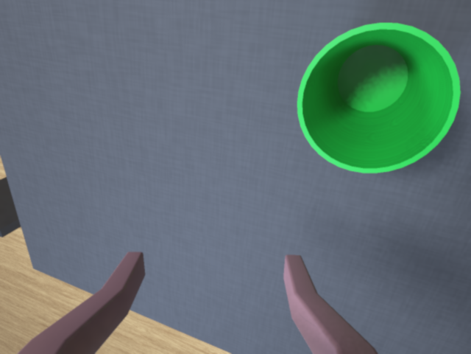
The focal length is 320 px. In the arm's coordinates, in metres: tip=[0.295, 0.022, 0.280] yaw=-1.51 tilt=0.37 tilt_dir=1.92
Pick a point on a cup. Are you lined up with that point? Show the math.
Cup: pixel (378, 97)
Where the gripper would land: (299, 135)
Offset right in the picture ≈ 0.064 m
Offset up in the picture ≈ 0.043 m
Picture right, in the arm's axes = (cos(yaw), sin(yaw)) = (cos(-1.51), sin(-1.51)) = (0.061, -0.998)
Picture up, in the arm's axes = (-sin(yaw), cos(yaw)) = (0.998, 0.061)
Move = offset right × picture right + offset up × picture up = 0.064 × (0.061, -0.998) + 0.043 × (0.998, 0.061) = (0.047, -0.061) m
New position = tip + move = (0.295, 0.022) + (0.047, -0.061) = (0.342, -0.039) m
Distance to move = √(0.047² + (-0.061)²) = 0.077 m
Lined up (within 0.02 m)? 0.077 ≥ 0.02, so no
